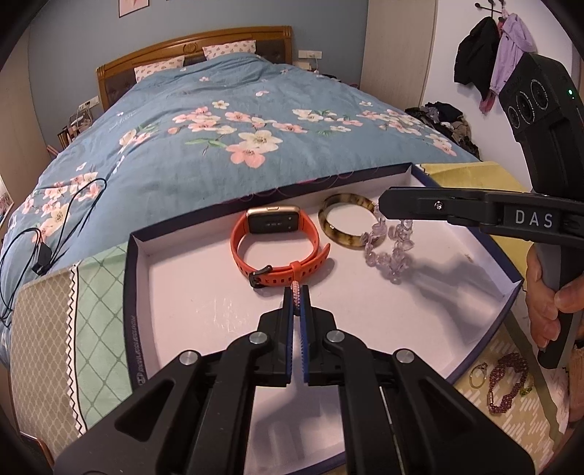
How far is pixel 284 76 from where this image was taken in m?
1.167

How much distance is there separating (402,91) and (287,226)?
220.7cm

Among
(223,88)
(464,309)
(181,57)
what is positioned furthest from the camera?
(181,57)

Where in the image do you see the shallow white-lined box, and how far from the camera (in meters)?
(175, 292), 0.148 meters

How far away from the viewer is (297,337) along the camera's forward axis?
133 millimetres

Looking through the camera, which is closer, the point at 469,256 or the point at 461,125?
the point at 469,256

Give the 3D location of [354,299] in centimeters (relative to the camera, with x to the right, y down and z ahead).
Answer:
(4.3, 4.6, 15.2)

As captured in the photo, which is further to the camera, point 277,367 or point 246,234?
point 246,234

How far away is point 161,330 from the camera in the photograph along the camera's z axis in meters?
0.127

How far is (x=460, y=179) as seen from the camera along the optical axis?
0.895 feet

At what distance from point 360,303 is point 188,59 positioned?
208.3cm

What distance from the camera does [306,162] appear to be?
40.2 cm

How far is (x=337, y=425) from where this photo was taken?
94mm

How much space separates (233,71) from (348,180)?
153.5 centimetres

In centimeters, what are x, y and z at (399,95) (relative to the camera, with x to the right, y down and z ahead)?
(99.5, -133.4, 166.9)

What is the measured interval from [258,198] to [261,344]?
129 mm

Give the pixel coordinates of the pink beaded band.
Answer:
[296, 297]

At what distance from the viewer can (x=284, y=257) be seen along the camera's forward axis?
17.4cm

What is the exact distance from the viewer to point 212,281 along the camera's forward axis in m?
0.156
